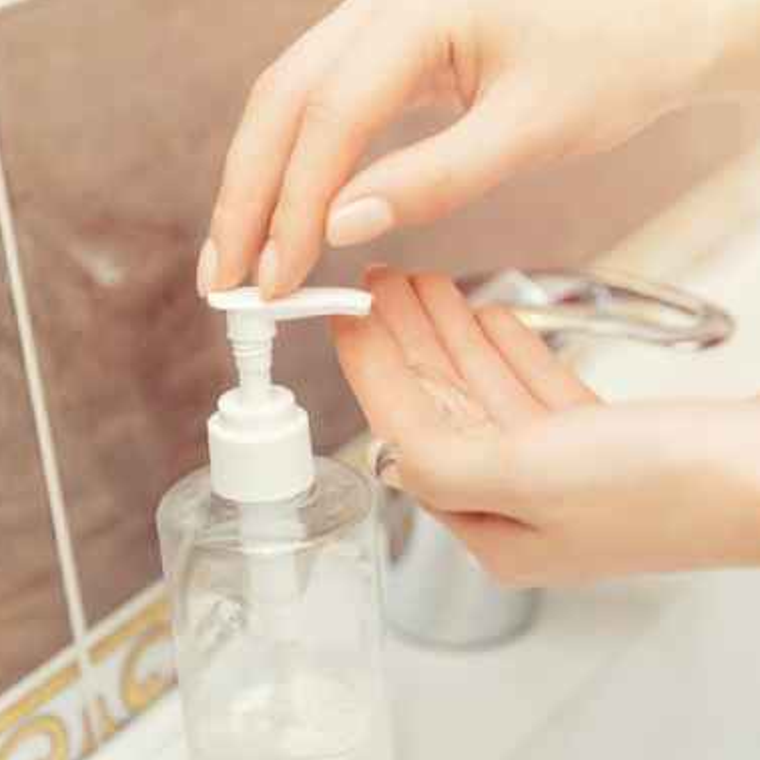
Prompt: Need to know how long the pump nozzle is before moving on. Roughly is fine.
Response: 59 mm

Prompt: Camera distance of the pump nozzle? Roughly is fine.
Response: 723 mm

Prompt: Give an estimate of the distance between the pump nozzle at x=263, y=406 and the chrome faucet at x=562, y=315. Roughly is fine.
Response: 147 mm

